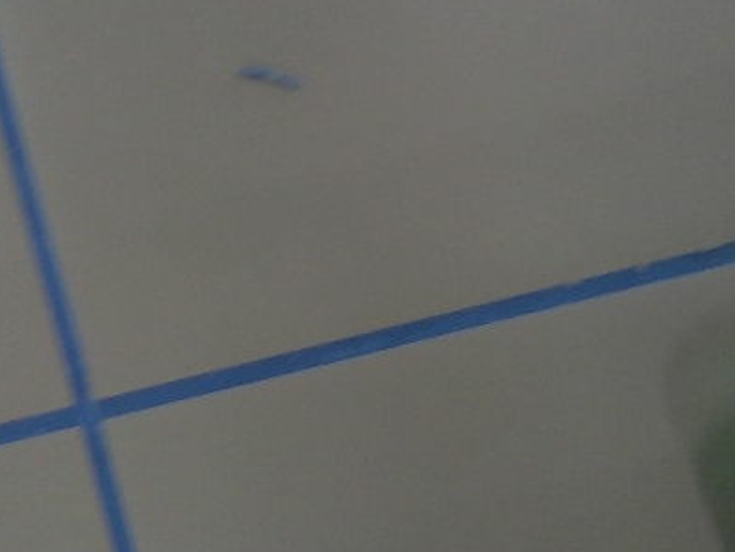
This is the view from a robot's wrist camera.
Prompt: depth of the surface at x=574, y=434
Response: The camera is separated from the surface at x=574, y=434 by 42.1 centimetres.

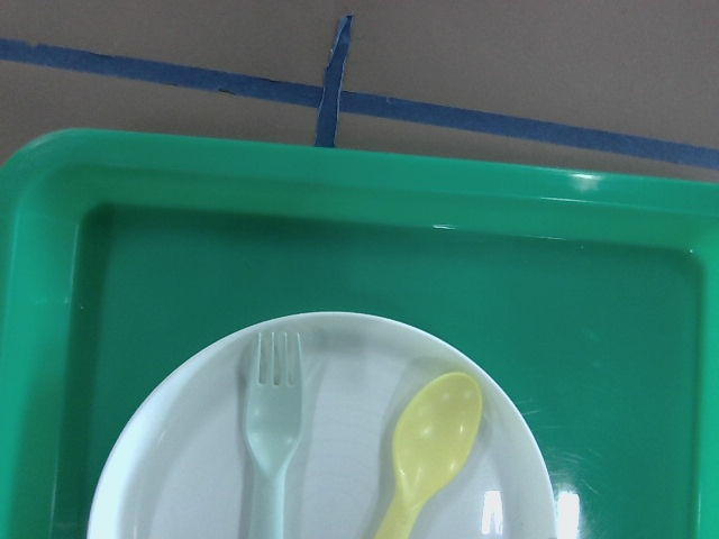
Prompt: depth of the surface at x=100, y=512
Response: The camera is separated from the surface at x=100, y=512 by 20.1 centimetres.

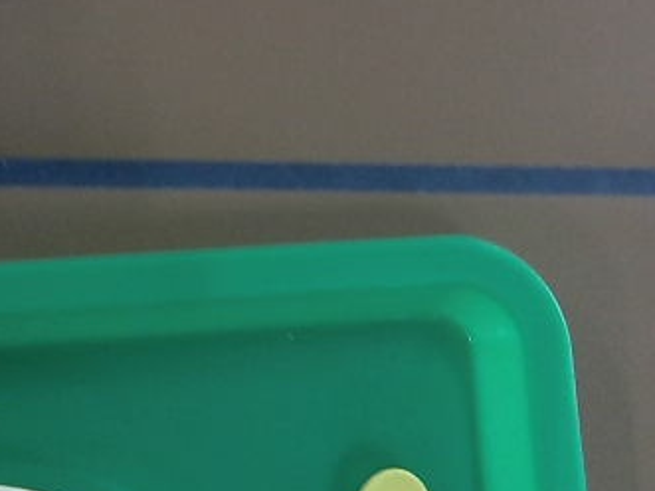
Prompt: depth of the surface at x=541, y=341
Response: The camera is separated from the surface at x=541, y=341 by 28.9 centimetres.

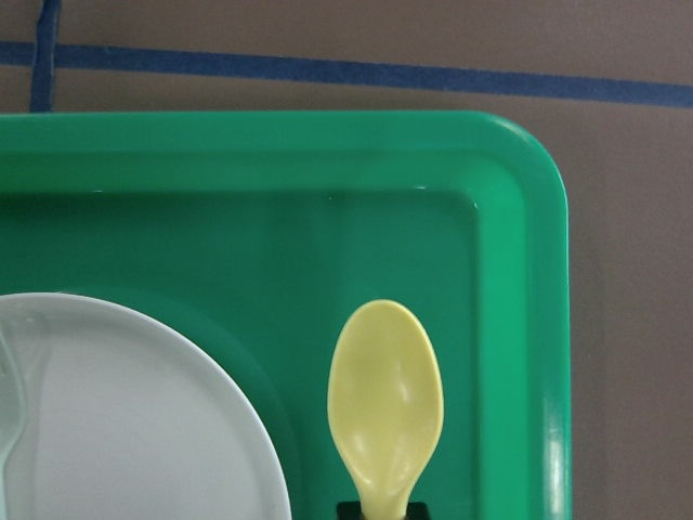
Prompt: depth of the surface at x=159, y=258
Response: The camera is separated from the surface at x=159, y=258 by 20.6 centimetres.

